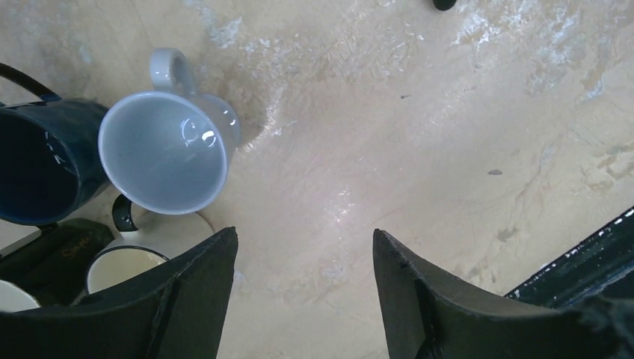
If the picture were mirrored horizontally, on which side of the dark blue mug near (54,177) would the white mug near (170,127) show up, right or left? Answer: left
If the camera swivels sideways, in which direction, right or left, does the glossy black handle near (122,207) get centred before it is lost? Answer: left
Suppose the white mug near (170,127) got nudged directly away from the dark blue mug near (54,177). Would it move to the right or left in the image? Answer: right
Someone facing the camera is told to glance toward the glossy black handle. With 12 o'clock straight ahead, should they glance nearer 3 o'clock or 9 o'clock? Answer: 3 o'clock
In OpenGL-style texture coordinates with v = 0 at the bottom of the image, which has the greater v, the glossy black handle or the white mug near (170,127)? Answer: the white mug
